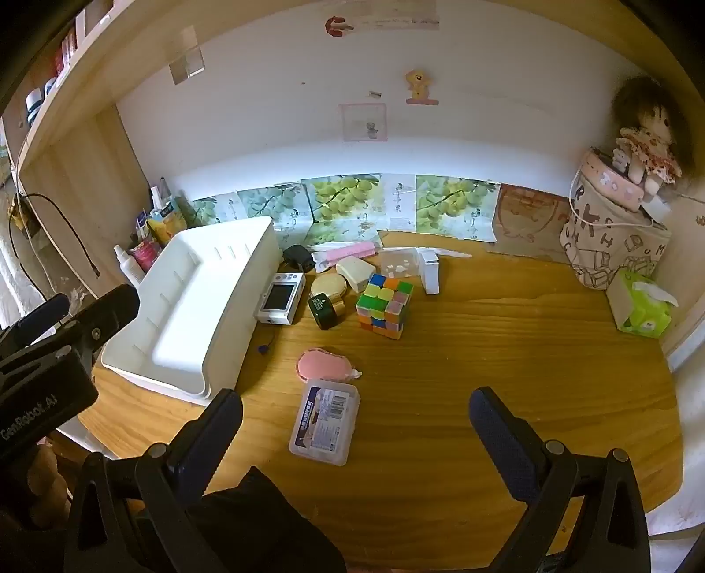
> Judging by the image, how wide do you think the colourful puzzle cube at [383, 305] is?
6.0 centimetres
